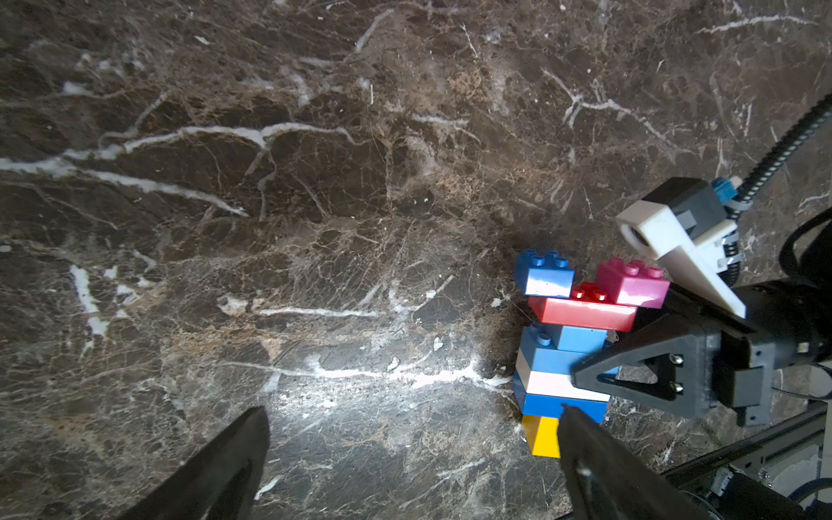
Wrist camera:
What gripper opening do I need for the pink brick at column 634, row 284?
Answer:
1 in
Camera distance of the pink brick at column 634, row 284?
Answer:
8 in
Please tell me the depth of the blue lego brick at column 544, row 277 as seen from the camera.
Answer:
8 in
